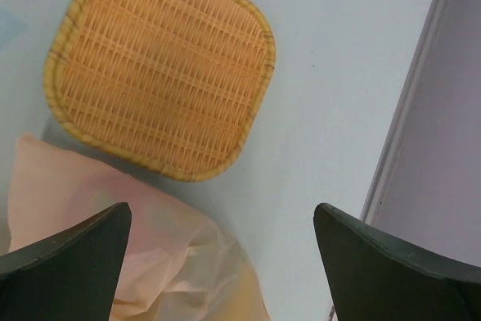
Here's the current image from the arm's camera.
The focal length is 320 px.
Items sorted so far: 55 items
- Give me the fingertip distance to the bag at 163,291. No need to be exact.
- 11 cm
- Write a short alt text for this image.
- A woven tray and a crumpled peach-coloured sheet on a pale surface, seen between two dark gripper fingers.
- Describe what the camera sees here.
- A woven tan tray with rounded corners and a crumpled, pale peach sheet of thin material lie on a light-coloured surface. Two dark gripper fingers reach in from the lower left and lower right. The edge of the surface runs along the right side, with a plain greyish area beyond it.
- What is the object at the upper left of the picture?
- It is a woven, wicker-style tray or shallow basket with rounded corners.
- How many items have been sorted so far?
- So far, 55 items have been sorted.
